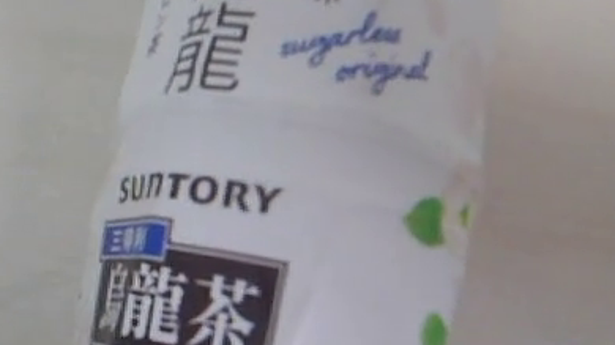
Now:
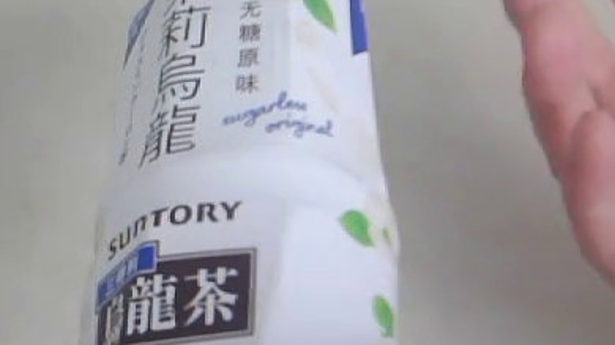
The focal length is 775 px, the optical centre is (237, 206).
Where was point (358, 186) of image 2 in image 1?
moved
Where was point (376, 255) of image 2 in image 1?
moved
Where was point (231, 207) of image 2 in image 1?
moved
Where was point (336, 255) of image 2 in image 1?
moved
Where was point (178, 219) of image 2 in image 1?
moved
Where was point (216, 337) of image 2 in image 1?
moved
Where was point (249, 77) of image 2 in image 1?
moved
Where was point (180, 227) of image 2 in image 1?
moved
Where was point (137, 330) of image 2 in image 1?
moved
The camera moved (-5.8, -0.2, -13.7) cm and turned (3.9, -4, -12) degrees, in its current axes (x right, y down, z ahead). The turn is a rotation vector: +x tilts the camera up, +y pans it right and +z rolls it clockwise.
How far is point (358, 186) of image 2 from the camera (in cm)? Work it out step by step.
Match in image 1: it moved, so can't triangulate
Depth ~ 12.6 cm
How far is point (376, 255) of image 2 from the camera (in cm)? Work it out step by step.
Match in image 1: it moved, so can't triangulate
Depth ~ 12.3 cm
